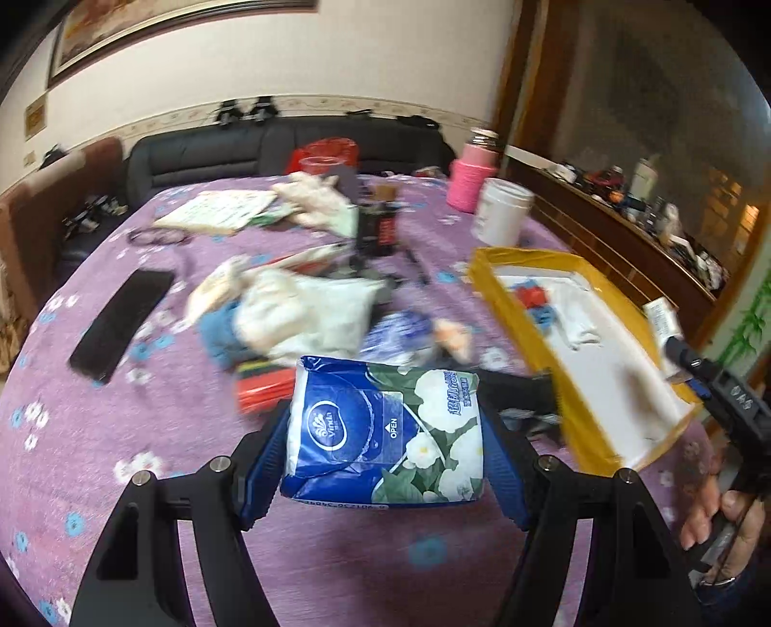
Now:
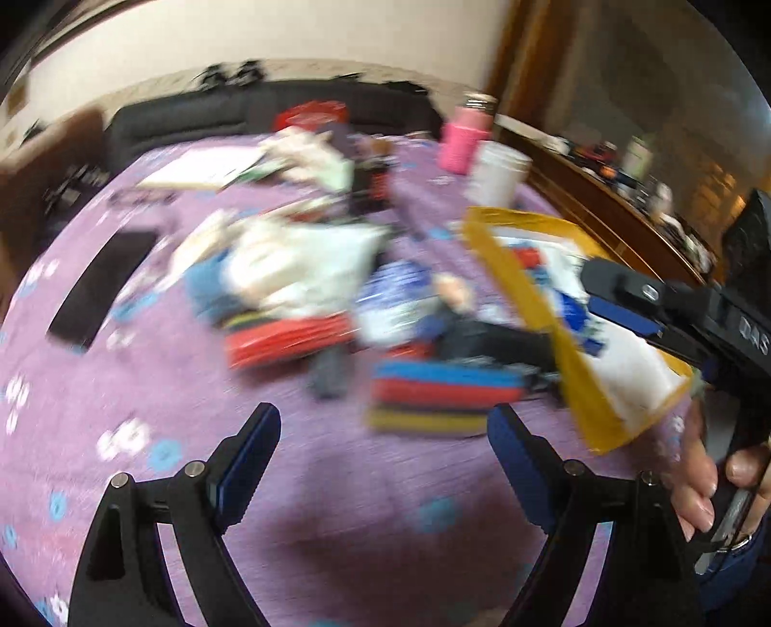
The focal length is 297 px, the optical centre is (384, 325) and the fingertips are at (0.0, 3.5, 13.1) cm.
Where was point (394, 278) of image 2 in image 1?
[396, 329]
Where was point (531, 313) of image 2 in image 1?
[533, 355]
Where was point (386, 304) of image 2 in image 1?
[386, 355]
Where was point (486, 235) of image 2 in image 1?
[492, 275]
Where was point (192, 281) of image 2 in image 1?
[205, 328]
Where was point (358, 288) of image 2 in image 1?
[360, 338]
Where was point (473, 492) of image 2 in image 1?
[466, 532]
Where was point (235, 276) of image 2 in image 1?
[245, 325]
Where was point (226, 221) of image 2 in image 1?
[238, 269]
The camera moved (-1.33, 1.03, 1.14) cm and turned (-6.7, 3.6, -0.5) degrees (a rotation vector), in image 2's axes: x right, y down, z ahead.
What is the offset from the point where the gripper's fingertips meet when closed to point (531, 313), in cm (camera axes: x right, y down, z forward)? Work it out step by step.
Match in image 1: (533, 355)
Lens distortion: small
With the camera's turn undone = (533, 355) rotated by (6.7, -3.6, 0.5) degrees = (510, 321)
Shift in x = 510 - 531 = -21 px
Pixels from centre = 510 - 384 = 126 px
Depth = (focal length * move right - pixels from centre * move ahead) / shift = (297 * (-1.33) - 126 * 1.14) / (-21) = (-395.01 - 143.64) / (-21) = -538.65 / (-21) = 25.6 cm
Right of the camera ~ 13.8 cm
Down from the camera ~ -1.1 cm
From the fingertips = (right, down, depth) - fingertips = (13.8, -1.1, 25.6) - (0.0, 3.5, 13.1) = (13.8, -4.6, 12.5) cm
Is that point where the fingertips would close? no
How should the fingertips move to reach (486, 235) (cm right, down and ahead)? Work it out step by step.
Match in image 1: (492, 275)
Lens distortion: too large to triangulate
Depth ~ 31.2 cm
Right of the camera ~ 11.6 cm
Down from the camera ~ -10.2 cm
From the fingertips = (right, down, depth) - fingertips = (11.6, -10.2, 31.2) - (0.0, 3.5, 13.1) = (11.6, -13.7, 18.1) cm
Is that point where the fingertips would close? no
